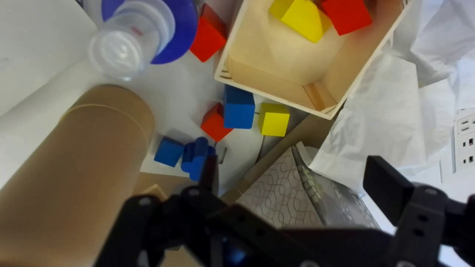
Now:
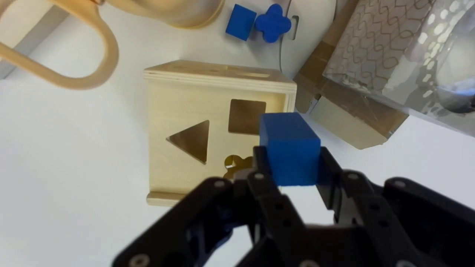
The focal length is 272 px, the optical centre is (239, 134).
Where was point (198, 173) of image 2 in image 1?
out of view
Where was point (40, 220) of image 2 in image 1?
out of view
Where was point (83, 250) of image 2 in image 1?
out of view
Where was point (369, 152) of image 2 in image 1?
hidden
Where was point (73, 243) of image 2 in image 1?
out of view
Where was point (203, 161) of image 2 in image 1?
out of view
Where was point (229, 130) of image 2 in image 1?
out of view
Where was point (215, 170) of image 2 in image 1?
out of view
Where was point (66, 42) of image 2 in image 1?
out of view
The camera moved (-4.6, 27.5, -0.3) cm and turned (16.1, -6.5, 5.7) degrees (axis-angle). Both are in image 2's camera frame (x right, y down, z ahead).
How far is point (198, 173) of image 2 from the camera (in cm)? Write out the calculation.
Same point in image 1: out of view, so can't triangulate
Depth ≈ 28.6 cm
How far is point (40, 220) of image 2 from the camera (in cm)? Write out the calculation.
Same point in image 1: out of view, so can't triangulate
Depth ≈ 45.6 cm
